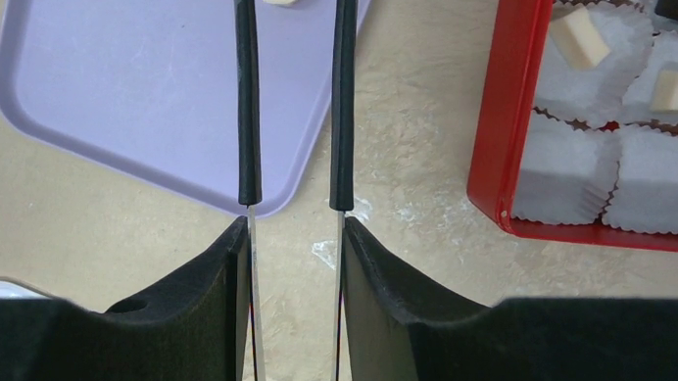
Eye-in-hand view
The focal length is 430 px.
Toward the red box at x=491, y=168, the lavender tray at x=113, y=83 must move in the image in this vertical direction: down.
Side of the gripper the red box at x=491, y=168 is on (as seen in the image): right
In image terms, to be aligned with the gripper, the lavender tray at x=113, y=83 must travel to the right.
